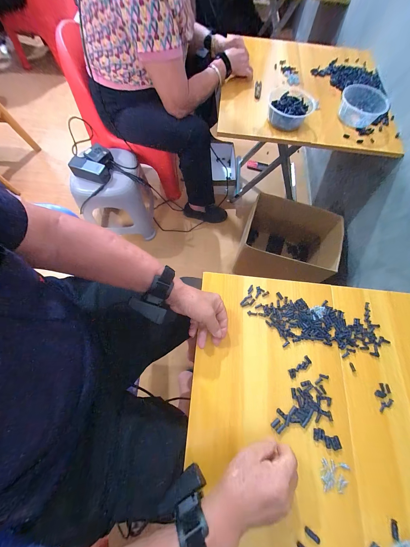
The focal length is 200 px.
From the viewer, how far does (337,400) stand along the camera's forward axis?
377 millimetres

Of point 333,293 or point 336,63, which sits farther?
point 336,63

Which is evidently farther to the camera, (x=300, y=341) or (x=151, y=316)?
(x=300, y=341)

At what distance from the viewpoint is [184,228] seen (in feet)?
3.898

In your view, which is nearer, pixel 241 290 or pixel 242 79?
pixel 241 290

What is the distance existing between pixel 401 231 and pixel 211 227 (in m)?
0.758

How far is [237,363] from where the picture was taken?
15.68 inches

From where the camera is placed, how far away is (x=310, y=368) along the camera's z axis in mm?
398

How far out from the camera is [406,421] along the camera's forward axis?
369 mm

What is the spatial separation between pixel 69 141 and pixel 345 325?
80.05 inches

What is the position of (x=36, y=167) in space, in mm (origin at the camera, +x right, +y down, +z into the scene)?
(-1067, -667, 1323)

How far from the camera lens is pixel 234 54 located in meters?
0.756

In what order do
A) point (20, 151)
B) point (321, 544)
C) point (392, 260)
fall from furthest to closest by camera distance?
point (20, 151) → point (392, 260) → point (321, 544)

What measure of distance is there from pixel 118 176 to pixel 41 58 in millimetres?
1988

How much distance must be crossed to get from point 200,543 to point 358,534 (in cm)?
27.5

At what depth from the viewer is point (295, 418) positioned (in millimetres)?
361

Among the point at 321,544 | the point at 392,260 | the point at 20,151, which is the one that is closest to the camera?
the point at 321,544

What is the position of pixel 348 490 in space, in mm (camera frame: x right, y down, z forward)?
(240, 363, 327)

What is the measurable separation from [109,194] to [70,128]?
0.375 metres

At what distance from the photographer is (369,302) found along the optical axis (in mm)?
458

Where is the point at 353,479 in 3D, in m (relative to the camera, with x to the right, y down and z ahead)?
(0.251, 0.350, 0.333)

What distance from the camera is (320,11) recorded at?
1425 millimetres

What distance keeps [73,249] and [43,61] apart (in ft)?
8.502
